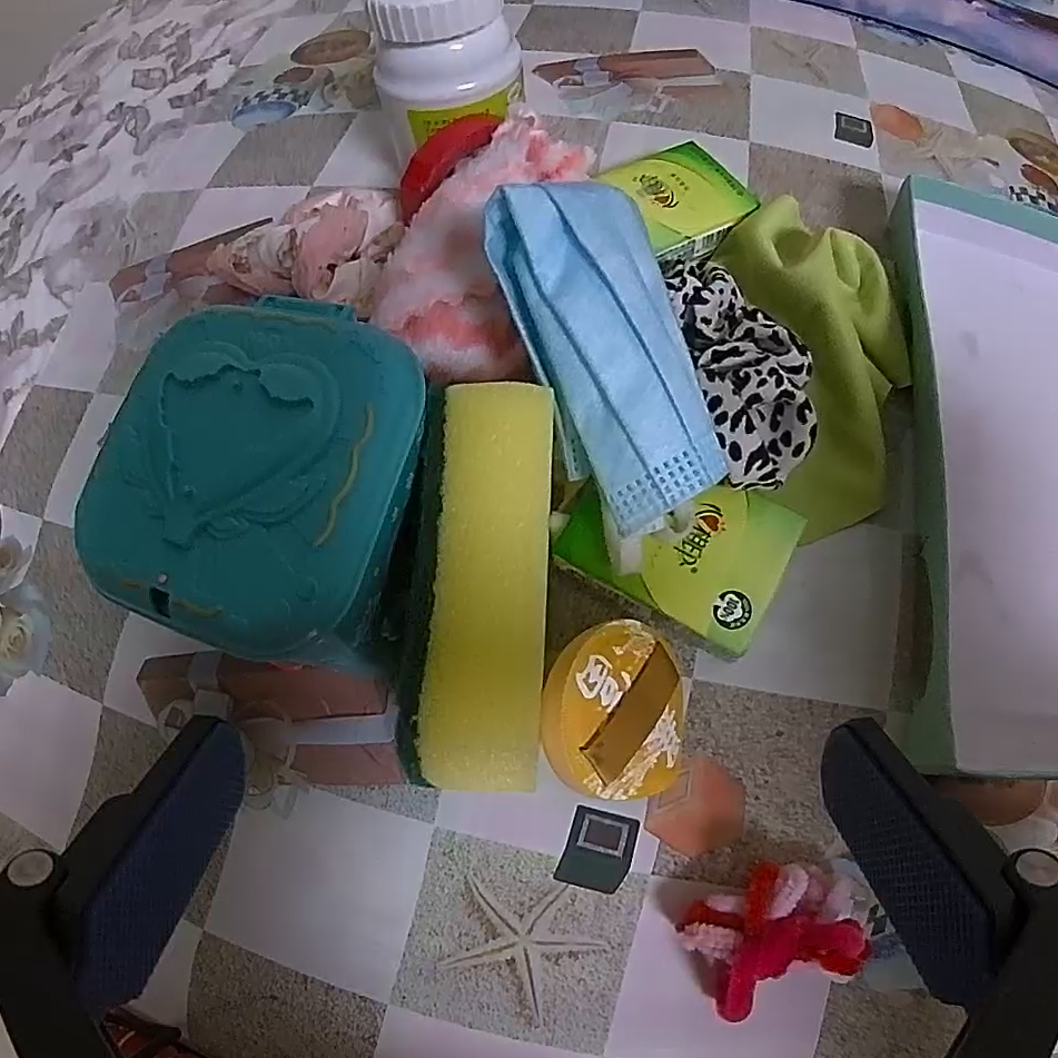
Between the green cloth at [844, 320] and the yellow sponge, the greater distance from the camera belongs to the green cloth.
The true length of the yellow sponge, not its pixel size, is 92 millimetres.
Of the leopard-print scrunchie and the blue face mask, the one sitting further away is the leopard-print scrunchie.
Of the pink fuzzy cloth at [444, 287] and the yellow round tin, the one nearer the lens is the yellow round tin.
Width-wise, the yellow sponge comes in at 24 millimetres.
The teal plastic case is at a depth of 138 millimetres.
